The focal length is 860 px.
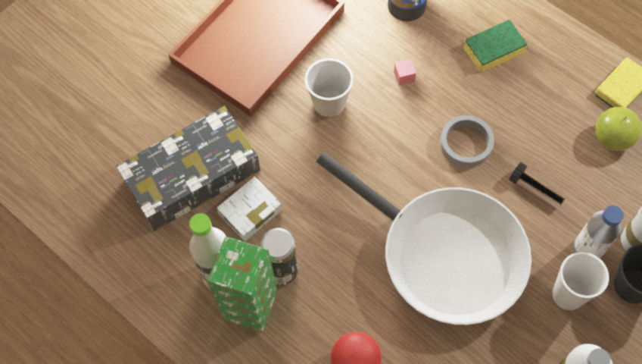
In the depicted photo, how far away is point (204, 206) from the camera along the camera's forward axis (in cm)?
152.4

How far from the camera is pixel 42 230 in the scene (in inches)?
59.49

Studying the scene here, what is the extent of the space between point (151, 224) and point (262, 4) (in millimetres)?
507

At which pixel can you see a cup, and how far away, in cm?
[580, 280], 143.1 cm

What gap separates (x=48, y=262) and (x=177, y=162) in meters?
1.084

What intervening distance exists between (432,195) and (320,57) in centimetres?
36.4

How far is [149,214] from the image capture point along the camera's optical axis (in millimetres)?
1451

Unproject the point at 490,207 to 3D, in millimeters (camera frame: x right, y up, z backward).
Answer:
(291, -43, -1479)

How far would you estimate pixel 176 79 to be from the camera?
1.635m

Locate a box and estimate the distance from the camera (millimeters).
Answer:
(243,283), 1251 millimeters

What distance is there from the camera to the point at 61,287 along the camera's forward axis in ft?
7.805

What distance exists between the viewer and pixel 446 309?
1.433 m

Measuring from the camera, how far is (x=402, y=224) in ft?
4.830

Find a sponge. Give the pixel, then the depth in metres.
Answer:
(621, 85), 1.582 metres

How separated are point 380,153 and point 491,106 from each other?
22.9 cm

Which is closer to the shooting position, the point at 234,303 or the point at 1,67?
the point at 234,303

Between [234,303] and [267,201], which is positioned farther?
[267,201]

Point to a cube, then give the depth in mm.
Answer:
(404,72), 1594 mm

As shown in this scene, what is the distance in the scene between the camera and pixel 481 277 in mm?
1455

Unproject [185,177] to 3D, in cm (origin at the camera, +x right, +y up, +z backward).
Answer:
(-23.1, 0.8, -147.9)
